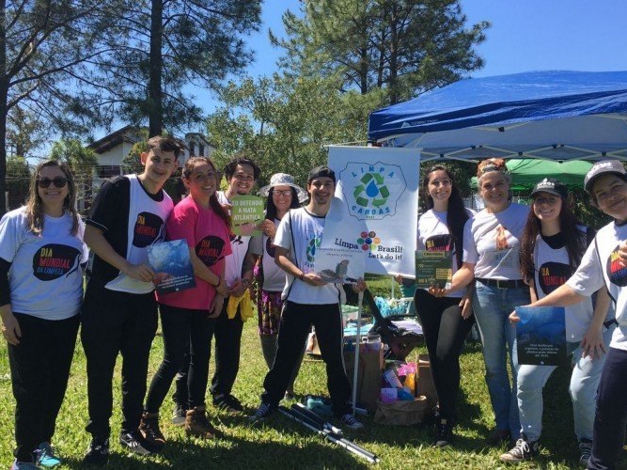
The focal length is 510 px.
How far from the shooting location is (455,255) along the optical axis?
3.79 m

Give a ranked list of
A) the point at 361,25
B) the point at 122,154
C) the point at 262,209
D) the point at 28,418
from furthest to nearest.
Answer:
the point at 122,154 → the point at 361,25 → the point at 262,209 → the point at 28,418

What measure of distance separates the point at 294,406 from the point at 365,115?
15.1 metres

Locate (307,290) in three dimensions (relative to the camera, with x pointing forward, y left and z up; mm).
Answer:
(3961, 42, -434)

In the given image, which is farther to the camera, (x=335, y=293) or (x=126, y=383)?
(x=335, y=293)

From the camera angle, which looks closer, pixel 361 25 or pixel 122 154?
pixel 361 25

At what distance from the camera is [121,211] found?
10.7ft

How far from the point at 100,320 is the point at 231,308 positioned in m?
1.09

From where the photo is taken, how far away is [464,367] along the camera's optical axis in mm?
5591

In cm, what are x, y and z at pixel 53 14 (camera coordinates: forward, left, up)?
(1682, 841, 713)

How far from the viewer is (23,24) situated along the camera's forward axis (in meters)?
17.5

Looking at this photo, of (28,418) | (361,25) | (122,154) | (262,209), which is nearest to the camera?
(28,418)

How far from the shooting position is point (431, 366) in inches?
151

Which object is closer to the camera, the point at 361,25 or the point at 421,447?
the point at 421,447

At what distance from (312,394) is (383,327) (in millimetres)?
1004

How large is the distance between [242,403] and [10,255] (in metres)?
2.39

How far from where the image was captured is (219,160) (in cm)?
1427

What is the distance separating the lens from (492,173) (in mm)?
3597

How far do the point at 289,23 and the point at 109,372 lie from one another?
2054 cm

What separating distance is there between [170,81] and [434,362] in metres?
14.6

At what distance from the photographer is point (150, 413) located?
12.0 feet

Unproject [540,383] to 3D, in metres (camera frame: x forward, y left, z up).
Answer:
(3.30, -1.49, -0.97)

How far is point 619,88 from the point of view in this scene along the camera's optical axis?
391cm
